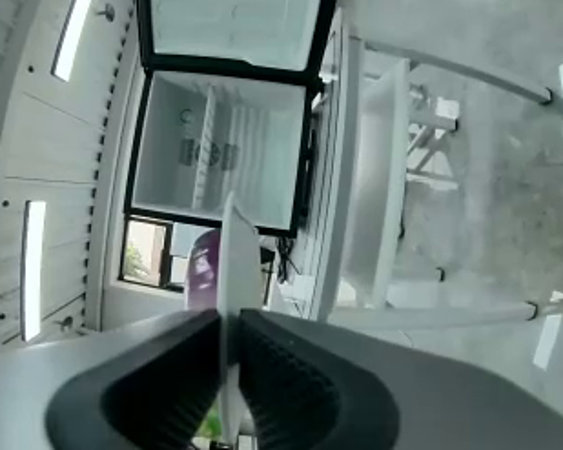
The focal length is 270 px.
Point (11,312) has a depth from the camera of 1.81 m.
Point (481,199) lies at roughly 1.06 m from the camera.
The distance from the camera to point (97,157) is 3.02 m.
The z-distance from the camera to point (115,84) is 2.98 m.
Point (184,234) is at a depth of 3.09 m.
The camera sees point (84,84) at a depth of 2.34 m.
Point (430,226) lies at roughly 1.38 m from the camera.
